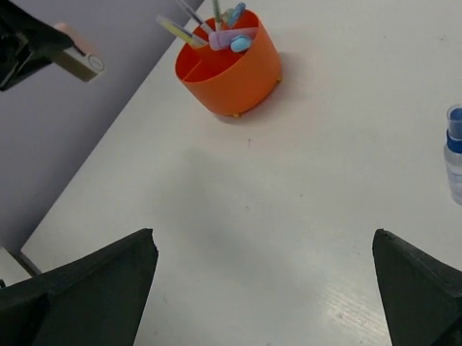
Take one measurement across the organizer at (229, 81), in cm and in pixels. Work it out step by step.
Physical size ≈ 13.8 cm
Edges: (192, 92), (274, 45)
Size in pixels = √((274 − 192)² + (92 − 45)²) = 95 px
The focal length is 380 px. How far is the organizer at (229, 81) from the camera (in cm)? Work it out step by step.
Distance from the camera = focal length × physical size ÷ size in pixels = 380 × 13.8 ÷ 95 = 55.2 cm
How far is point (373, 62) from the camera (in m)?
0.532
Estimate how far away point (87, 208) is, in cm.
67.1
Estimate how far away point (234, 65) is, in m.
0.511
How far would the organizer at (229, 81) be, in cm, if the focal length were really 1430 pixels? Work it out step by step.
Distance from the camera = focal length × physical size ÷ size in pixels = 1430 × 13.8 ÷ 95 = 207.7 cm
